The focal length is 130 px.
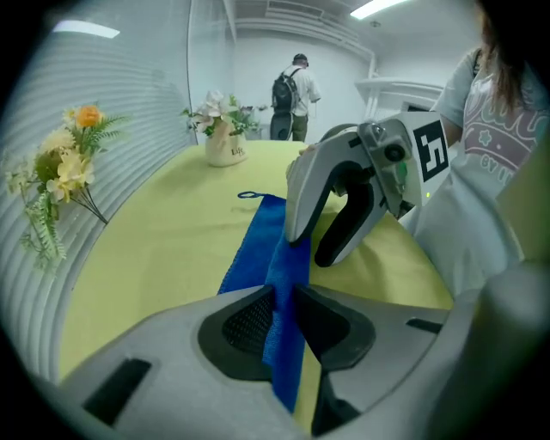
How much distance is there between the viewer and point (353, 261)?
144 mm

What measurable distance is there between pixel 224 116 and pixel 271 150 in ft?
0.794

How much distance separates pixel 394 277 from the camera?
0.410 ft

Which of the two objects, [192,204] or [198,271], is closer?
[198,271]

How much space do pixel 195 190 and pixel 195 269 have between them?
18.0cm

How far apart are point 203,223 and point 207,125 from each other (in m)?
0.232

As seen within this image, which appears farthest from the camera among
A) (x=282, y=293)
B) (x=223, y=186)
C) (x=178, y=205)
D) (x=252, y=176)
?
(x=252, y=176)

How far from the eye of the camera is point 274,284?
114 millimetres

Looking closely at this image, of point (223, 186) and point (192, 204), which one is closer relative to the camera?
point (192, 204)

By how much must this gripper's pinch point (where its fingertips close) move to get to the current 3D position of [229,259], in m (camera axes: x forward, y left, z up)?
(0.028, 0.064, 0.009)

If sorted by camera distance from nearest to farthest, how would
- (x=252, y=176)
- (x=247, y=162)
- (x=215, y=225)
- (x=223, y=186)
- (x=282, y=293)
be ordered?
(x=282, y=293) → (x=215, y=225) → (x=223, y=186) → (x=252, y=176) → (x=247, y=162)

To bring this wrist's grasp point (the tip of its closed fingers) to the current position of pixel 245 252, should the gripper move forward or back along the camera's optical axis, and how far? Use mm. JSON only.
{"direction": "forward", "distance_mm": 35}

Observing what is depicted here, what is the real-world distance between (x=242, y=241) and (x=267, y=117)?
286.4 cm

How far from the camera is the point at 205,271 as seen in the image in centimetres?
12.5

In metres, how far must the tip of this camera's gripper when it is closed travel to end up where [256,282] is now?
0.039

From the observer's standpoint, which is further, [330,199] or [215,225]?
[330,199]

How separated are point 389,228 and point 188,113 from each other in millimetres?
498

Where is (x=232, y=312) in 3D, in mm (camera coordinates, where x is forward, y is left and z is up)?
(61, 25, -51)

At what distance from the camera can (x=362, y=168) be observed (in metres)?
0.102

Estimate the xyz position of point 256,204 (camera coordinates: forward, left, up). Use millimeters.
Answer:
(212, 36, 27)

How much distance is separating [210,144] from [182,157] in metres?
0.230

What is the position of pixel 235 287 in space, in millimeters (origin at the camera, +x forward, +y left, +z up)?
(125, 46, -71)

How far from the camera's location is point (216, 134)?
0.262 metres

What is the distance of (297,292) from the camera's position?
0.101 meters

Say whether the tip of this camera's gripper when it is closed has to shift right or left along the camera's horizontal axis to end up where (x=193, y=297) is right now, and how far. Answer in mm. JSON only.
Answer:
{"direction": "left", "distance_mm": 91}

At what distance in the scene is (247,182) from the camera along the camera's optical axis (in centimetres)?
26.6

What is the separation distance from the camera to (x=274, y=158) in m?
0.383
